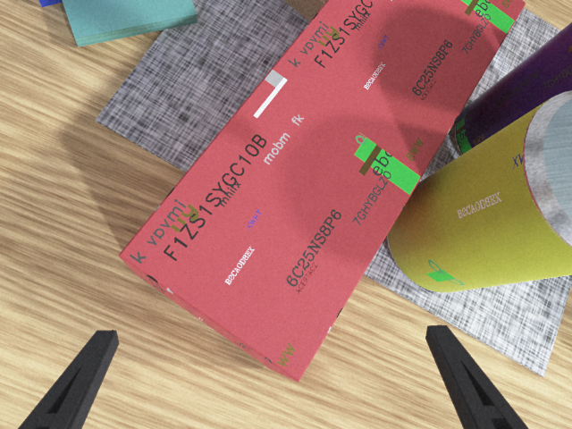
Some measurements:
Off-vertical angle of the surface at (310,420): 90 degrees
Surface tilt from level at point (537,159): 45 degrees
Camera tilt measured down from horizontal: 72 degrees
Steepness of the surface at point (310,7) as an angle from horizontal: 90 degrees
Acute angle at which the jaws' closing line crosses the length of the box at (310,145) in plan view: 55 degrees
